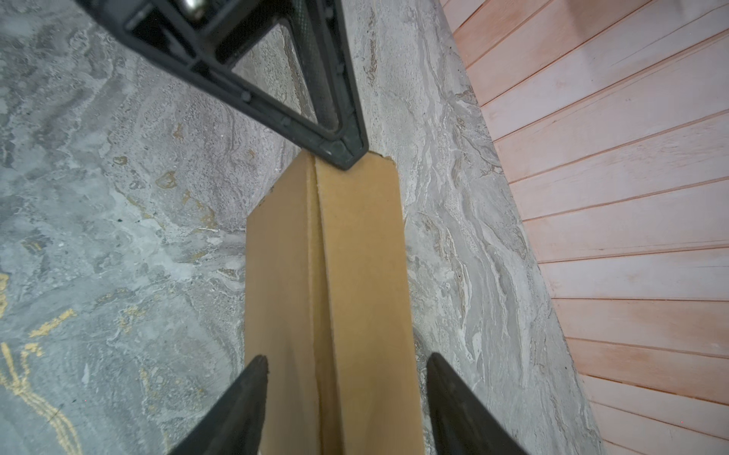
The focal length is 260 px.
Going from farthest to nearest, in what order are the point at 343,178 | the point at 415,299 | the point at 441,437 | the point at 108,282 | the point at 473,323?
the point at 473,323 > the point at 415,299 > the point at 108,282 > the point at 343,178 > the point at 441,437

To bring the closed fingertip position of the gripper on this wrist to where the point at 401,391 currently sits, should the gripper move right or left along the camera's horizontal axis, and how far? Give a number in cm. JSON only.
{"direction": "right", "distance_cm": 2.1}

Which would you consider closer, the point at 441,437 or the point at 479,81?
the point at 441,437

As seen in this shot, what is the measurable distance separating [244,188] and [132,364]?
5.90 inches

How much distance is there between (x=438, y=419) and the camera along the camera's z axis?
0.281ft

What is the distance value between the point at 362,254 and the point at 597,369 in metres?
0.595

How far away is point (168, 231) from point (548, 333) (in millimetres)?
562

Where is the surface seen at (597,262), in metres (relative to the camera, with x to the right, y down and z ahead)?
(0.404, 0.059, 0.414)

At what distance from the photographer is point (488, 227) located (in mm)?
410

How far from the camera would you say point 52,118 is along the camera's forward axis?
18.8 centimetres

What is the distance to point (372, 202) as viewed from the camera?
11.6cm

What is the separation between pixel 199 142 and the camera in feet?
0.760

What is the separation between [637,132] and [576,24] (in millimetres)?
165

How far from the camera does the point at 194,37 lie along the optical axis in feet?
0.246

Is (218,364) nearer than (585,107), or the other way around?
(218,364)

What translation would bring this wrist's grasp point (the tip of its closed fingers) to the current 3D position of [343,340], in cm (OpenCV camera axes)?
(-0.3, -1.1, -0.1)

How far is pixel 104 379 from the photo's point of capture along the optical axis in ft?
0.574

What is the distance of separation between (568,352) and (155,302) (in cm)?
61.8

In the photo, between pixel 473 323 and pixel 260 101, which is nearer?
pixel 260 101

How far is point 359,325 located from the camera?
99 millimetres

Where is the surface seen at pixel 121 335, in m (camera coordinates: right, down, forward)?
(-0.164, 0.075, 0.183)

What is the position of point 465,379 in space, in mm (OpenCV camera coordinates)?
(149, 186, 328)

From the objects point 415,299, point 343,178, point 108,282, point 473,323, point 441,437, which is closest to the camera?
point 441,437

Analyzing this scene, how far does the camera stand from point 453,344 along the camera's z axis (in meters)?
0.329

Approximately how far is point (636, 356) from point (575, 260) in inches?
6.20

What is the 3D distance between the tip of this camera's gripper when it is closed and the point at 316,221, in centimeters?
5.4

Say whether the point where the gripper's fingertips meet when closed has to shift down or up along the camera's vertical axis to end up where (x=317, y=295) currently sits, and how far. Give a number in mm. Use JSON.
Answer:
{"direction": "up", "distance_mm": 25}
